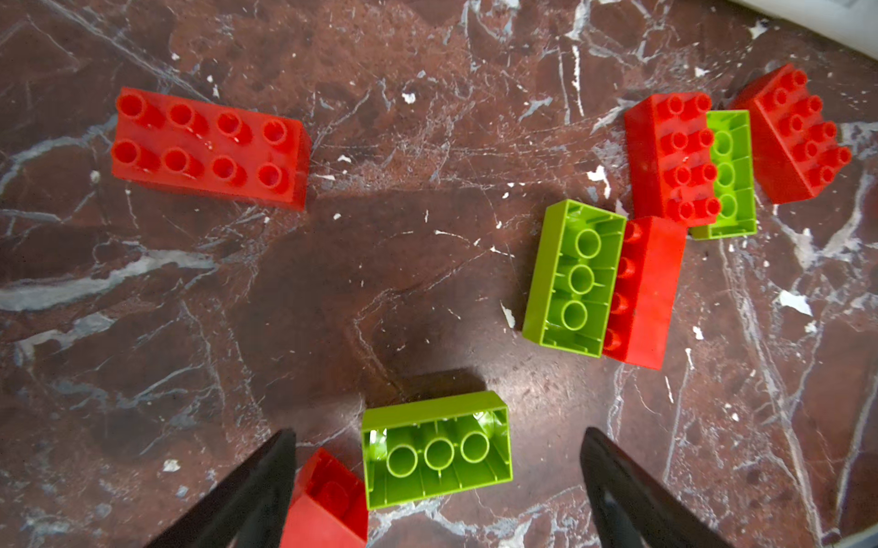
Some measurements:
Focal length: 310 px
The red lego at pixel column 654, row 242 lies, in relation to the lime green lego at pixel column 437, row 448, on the right side of it in the image.
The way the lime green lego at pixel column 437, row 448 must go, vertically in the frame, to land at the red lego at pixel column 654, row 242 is up.
